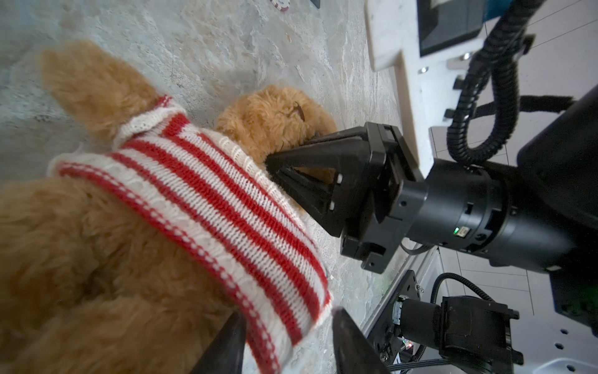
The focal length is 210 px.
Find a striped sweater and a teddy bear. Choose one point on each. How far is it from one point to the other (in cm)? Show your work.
Striped sweater: at (175, 169), depth: about 10.6 cm
Teddy bear: at (142, 244), depth: about 9.9 cm
Difference across the image: about 3.6 cm
Depth difference = 10.6 - 9.9 = 0.7 cm
Distance = sqrt(difference across the image^2 + depth difference^2) = sqrt(3.6^2 + 0.7^2) = 3.7 cm
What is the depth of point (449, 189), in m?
0.127
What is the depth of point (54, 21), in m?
0.133
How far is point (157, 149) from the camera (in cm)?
10.9
